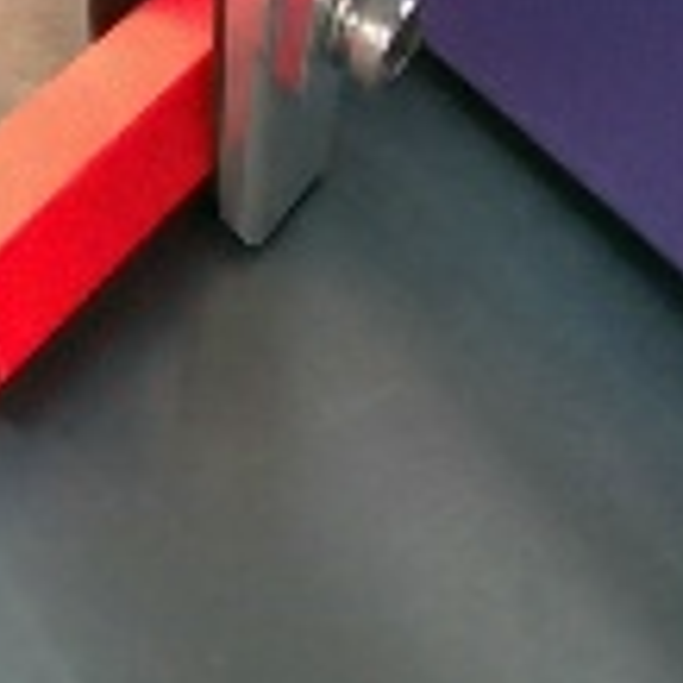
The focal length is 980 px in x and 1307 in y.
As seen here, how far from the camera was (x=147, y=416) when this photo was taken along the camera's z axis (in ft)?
0.416

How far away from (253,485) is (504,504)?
3.3cm

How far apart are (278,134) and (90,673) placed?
0.061 meters

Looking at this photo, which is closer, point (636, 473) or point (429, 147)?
point (636, 473)

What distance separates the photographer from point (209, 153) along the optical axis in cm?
14.1

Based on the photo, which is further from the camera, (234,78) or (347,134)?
(347,134)

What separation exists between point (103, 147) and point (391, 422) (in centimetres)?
4.8

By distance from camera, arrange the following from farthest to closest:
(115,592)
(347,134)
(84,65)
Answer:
(347,134) → (84,65) → (115,592)

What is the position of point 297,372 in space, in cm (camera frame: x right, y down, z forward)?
(-0.6, 0.3, 13.5)

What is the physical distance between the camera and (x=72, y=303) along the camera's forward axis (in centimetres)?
12.6

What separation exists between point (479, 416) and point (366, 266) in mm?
23

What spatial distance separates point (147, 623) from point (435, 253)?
6.2cm

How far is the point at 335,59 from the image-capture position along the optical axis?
13.3 centimetres

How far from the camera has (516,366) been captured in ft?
0.472

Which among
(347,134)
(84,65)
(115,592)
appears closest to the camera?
(115,592)

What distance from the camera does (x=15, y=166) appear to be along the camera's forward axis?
0.119 meters

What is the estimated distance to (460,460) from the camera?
0.135 metres

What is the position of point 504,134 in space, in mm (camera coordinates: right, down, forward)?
(25, -25, 165)

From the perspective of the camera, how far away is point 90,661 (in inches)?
4.36

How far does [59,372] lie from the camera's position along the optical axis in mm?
127

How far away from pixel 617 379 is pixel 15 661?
0.087 m

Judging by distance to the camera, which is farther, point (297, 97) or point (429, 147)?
point (429, 147)

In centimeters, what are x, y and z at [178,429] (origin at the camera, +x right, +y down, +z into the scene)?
(-2.1, 0.9, 12.7)
